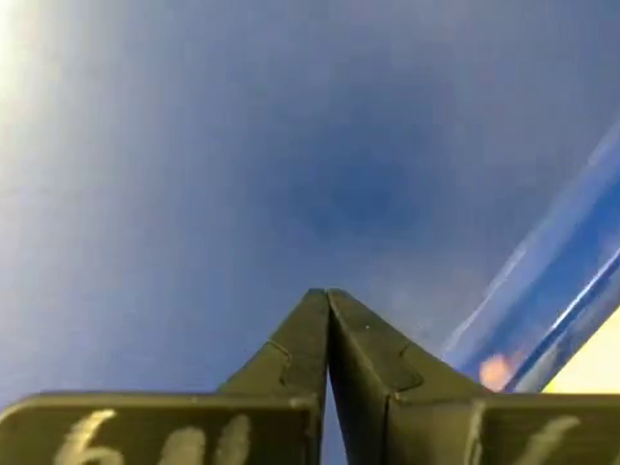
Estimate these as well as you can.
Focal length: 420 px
closer one (pixel column 76, row 311, pixel column 589, row 49):
pixel column 589, row 49
the blue tray floor at column 198, row 168 / pixel column 575, row 229 distance:
12.4 cm
pixel column 575, row 229 depth (from camera):
13.5 cm
depth reading for the blue tray floor at column 198, row 168:
14.0 cm
depth reading for pixel column 56, row 268:
14.6 cm
pixel column 105, row 242 distance from viewpoint:
14.5 cm
distance camera to pixel column 512, row 100:
13.2 cm
